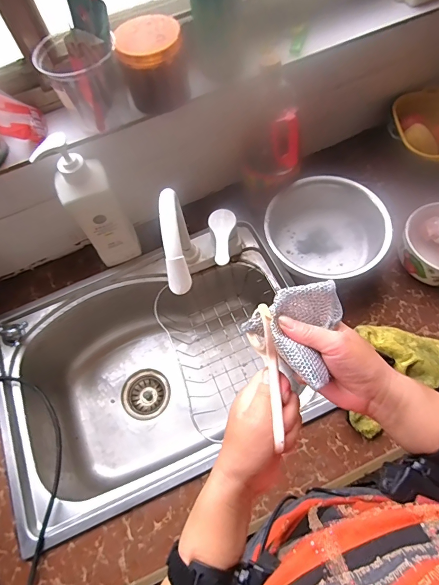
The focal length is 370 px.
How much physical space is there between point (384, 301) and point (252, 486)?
47.0 centimetres

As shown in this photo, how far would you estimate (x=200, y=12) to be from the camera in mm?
539

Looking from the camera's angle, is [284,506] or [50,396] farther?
[50,396]

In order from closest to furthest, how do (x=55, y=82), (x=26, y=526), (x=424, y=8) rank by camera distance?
(x=55, y=82) < (x=26, y=526) < (x=424, y=8)

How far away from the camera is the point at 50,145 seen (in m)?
0.512

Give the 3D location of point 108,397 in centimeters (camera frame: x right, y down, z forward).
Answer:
(-25.3, 23.9, 83.6)

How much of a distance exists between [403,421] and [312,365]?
96 millimetres

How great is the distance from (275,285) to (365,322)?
175 mm

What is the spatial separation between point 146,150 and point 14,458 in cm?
58.3

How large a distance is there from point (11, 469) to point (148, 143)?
0.605 meters

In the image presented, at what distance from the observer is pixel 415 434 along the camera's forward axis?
0.323 metres

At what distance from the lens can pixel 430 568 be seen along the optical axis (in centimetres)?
23.1

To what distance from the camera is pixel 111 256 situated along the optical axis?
2.375 ft

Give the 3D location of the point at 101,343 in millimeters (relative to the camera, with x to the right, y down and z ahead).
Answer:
(-270, 116, 840)

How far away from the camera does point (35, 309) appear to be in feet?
2.394

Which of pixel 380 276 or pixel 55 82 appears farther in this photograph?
pixel 380 276

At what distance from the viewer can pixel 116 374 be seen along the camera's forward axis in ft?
2.802

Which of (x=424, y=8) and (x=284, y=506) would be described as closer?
(x=284, y=506)

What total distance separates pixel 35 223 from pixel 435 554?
2.506 feet

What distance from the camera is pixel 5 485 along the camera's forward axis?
598 millimetres

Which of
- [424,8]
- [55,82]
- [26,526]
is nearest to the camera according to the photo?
[55,82]

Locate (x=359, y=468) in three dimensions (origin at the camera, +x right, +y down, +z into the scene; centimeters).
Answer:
(21.5, 27.0, 56.5)

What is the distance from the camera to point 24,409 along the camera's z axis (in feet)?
2.165
